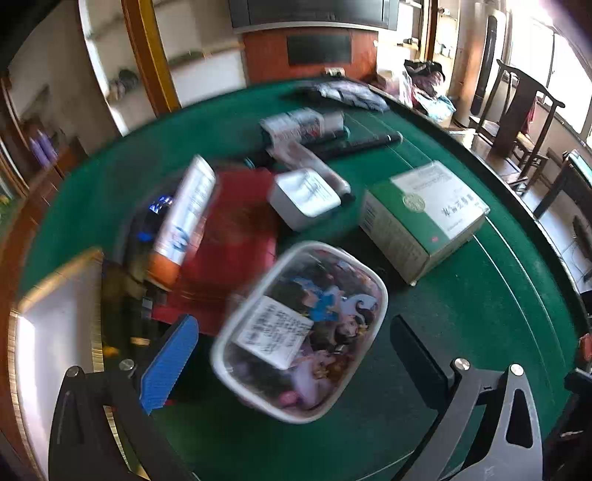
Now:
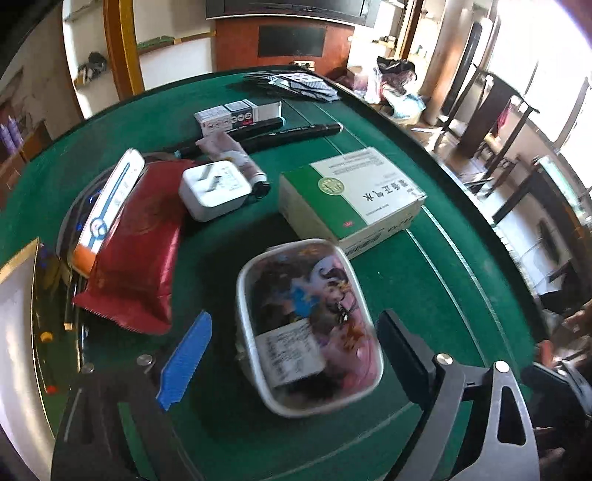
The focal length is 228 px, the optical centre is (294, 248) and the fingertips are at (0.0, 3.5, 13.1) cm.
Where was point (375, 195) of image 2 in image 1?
[451, 211]
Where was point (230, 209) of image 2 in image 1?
[321, 220]
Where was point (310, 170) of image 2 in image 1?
[391, 185]
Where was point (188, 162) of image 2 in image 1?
[265, 172]
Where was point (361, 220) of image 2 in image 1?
[444, 235]
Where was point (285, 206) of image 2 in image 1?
[369, 219]
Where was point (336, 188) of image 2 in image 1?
[419, 204]
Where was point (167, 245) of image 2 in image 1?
[264, 256]
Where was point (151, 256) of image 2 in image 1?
[247, 267]
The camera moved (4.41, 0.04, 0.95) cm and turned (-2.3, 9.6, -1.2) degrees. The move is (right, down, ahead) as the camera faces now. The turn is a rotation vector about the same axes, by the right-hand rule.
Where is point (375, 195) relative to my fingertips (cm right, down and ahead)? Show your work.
In image 1: (451, 211)
Lens distortion: too large to triangulate
Depth ~ 15.5 cm
Right of the camera ~ 5.9 cm
Down from the camera ~ -3.8 cm
From the fingertips = (right, down, depth) - fingertips = (5.9, -3.8, 15.5) - (0.0, 3.5, 13.1) = (5.9, -7.3, 2.4) cm
Between the fingers? no
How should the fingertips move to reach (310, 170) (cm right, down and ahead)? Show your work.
In image 1: (391, 185)
Lens distortion: too large to triangulate
Depth ~ 16.2 cm
Right of the camera ~ 1.2 cm
Down from the camera ~ -5.8 cm
From the fingertips = (right, down, depth) - fingertips = (1.2, -5.8, 16.2) - (0.0, 3.5, 13.1) = (1.2, -9.3, 3.1) cm
Between the fingers? no
